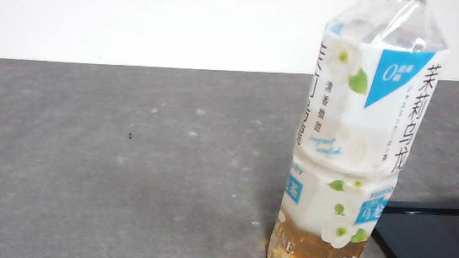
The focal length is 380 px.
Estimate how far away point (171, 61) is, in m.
0.694
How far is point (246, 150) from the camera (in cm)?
45.1
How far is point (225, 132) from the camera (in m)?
0.487
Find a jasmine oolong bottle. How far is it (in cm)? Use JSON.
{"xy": [383, 52], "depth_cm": 16.9}
